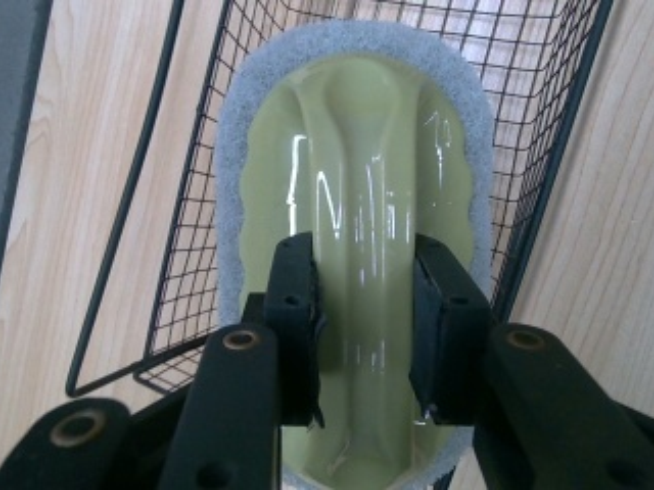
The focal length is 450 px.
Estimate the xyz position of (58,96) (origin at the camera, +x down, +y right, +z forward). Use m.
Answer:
(-0.112, -0.203, 0.327)

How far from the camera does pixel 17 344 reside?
0.350 m

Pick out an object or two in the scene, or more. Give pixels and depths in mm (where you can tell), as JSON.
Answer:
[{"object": "scrubber", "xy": [360, 184], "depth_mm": 91}, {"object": "basket", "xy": [187, 205]}]

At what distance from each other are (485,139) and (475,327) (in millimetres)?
69

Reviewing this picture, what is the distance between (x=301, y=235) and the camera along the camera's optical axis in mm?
103

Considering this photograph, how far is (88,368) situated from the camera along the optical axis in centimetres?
32.6

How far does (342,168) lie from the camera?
90mm

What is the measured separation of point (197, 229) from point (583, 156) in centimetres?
22.4

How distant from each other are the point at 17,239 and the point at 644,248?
42.0 centimetres

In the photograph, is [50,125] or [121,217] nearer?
[121,217]

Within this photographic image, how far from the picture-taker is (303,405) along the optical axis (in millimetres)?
81

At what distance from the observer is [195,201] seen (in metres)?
0.284

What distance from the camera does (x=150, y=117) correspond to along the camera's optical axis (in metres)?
0.155

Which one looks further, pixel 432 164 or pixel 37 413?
pixel 37 413

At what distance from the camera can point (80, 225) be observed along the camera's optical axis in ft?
1.062

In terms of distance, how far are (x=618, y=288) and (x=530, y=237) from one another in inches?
4.00

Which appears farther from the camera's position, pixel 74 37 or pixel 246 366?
pixel 74 37

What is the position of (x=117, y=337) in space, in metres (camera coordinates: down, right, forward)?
(0.068, -0.152, 0.316)
